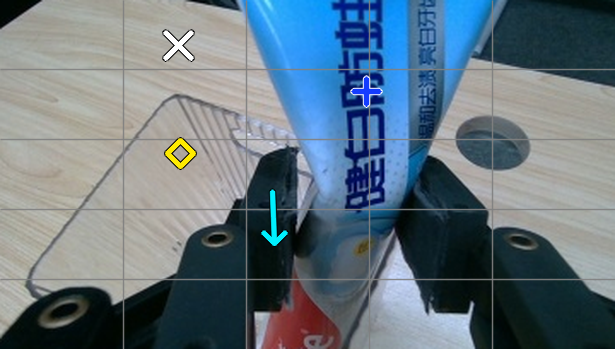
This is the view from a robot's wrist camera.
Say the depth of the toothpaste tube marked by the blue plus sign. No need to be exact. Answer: 69 millimeters
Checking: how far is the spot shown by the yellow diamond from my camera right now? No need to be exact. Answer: 173 millimeters
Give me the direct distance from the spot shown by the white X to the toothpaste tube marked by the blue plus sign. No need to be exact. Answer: 359 millimeters
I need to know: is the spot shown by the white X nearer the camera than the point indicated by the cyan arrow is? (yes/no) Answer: no
